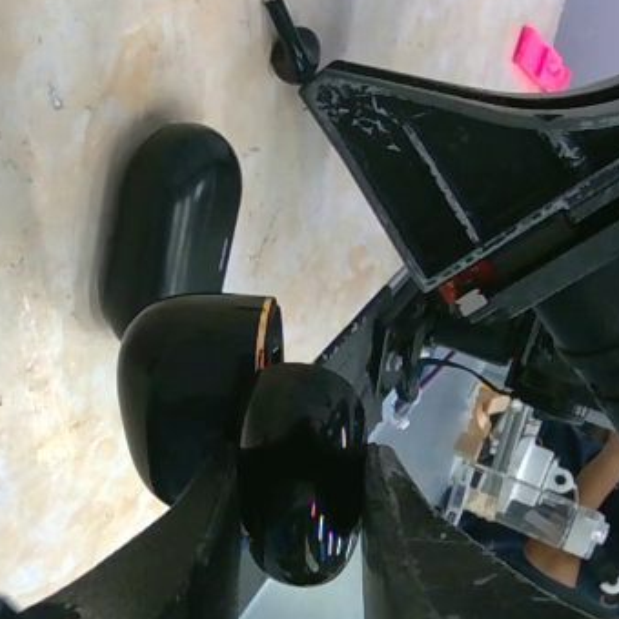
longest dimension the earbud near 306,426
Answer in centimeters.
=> The longest side of the earbud near 306,426 is approximately 4 cm.
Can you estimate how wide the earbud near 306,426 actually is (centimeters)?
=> The breadth of the earbud near 306,426 is about 2 cm.
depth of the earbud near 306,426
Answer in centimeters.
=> Relative to the camera, the earbud near 306,426 sits at a depth of 13 cm.
